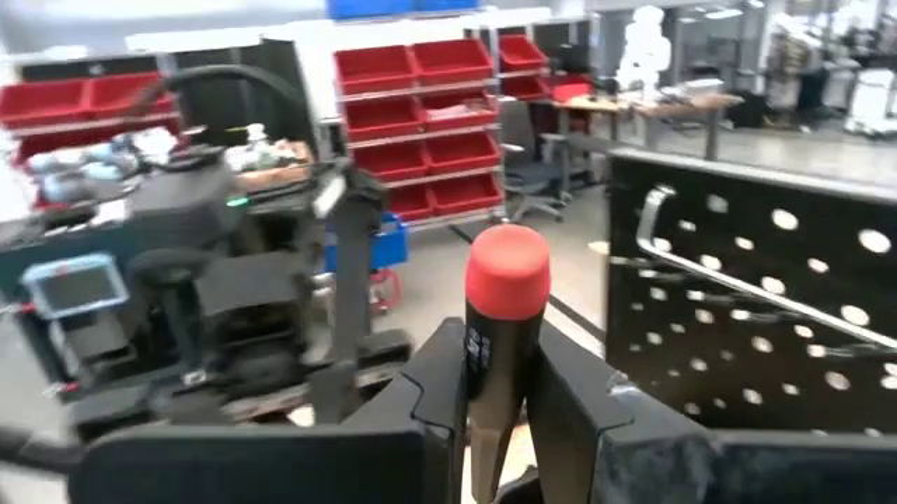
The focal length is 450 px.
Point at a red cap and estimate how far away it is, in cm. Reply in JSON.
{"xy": [505, 273], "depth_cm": 6.9}
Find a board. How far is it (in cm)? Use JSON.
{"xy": [757, 282], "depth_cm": 16.7}
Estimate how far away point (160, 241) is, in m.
0.254
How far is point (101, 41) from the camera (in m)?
3.712
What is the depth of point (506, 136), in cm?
378.4
